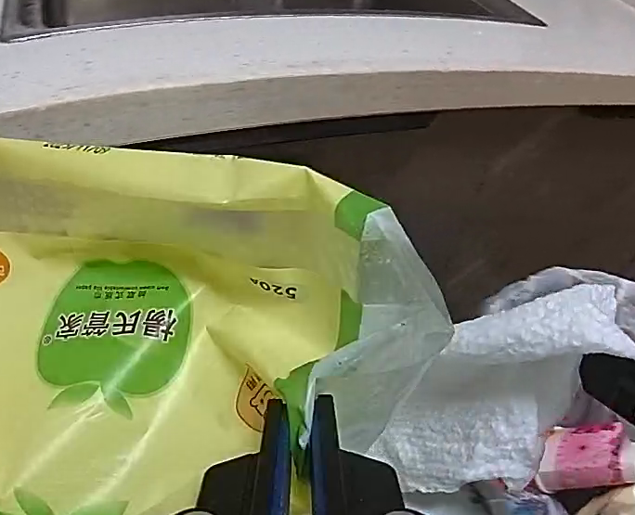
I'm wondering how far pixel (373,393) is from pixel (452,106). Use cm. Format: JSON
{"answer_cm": 38.0}
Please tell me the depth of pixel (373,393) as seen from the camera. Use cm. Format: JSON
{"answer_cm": 13.9}
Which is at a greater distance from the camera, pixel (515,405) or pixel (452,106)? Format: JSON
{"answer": "pixel (452,106)"}
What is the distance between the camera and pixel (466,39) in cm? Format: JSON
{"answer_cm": 49.6}
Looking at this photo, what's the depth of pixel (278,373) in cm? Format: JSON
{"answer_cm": 12.9}
